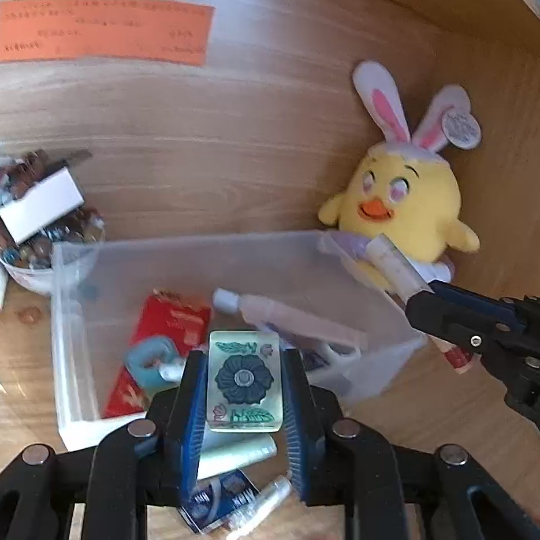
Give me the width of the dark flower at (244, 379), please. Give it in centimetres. 1.8 cm, roughly.
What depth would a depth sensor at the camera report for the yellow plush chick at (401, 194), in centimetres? Close to 35.0 cm.
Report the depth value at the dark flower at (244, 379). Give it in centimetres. It's about 11.9 cm away.
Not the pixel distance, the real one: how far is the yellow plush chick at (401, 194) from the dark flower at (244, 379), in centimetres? They're about 30.9 cm apart.
